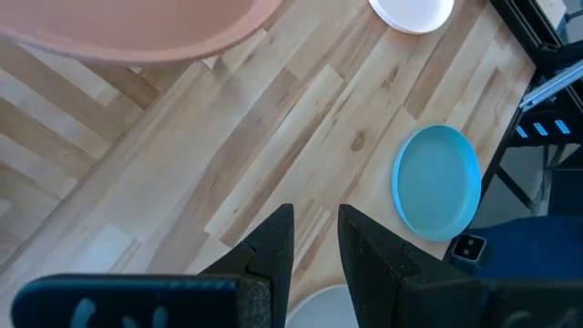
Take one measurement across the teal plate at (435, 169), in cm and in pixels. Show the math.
Physical size ≈ 18.8 cm
Edge pixels: (436, 125), (436, 240)
Size in pixels = 240 - 125 = 115 px
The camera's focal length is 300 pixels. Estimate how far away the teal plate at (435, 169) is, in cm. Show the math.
Distance = focal length * physical size / size in pixels = 300 * 18.8 / 115 = 49.0 cm
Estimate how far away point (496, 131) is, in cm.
56.3
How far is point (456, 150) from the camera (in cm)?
51.1
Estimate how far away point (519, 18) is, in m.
0.567
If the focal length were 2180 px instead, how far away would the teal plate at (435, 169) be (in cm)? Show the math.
Distance = focal length * physical size / size in pixels = 2180 * 18.8 / 115 = 356.4 cm
